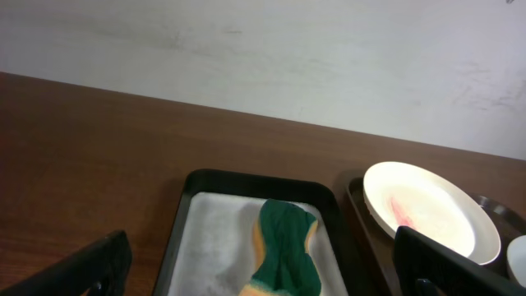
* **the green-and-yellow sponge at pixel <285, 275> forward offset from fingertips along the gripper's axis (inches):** 3.8
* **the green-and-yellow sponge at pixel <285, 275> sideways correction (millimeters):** 21 right
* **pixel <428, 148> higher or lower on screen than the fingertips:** higher
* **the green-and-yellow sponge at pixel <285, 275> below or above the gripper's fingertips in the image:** below
